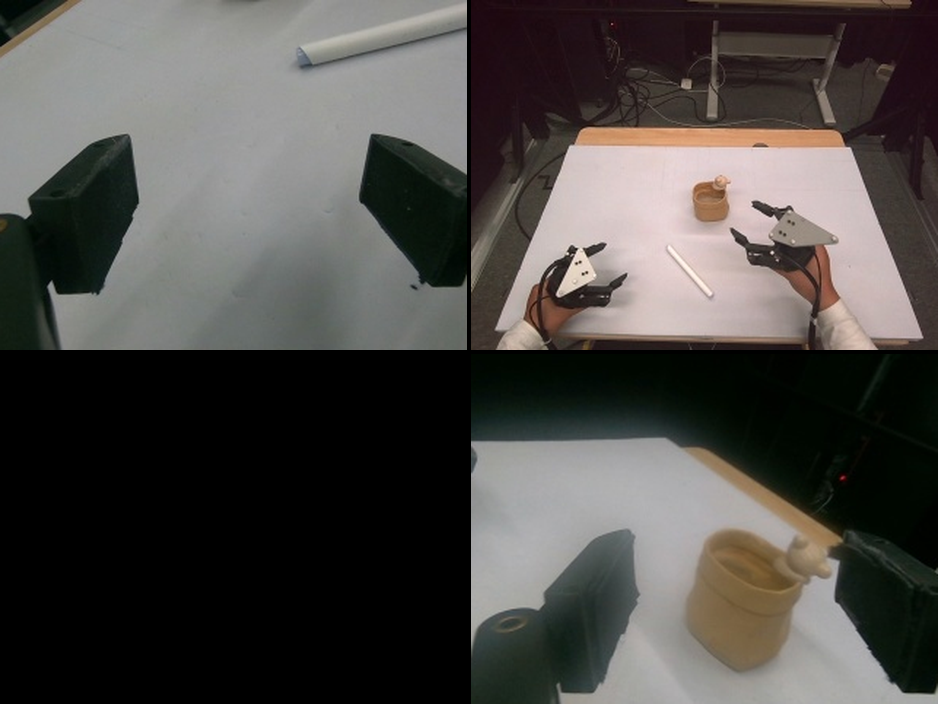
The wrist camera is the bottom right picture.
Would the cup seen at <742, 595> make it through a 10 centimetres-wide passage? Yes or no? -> Yes
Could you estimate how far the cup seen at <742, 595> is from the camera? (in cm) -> Roughly 22.5 centimetres.
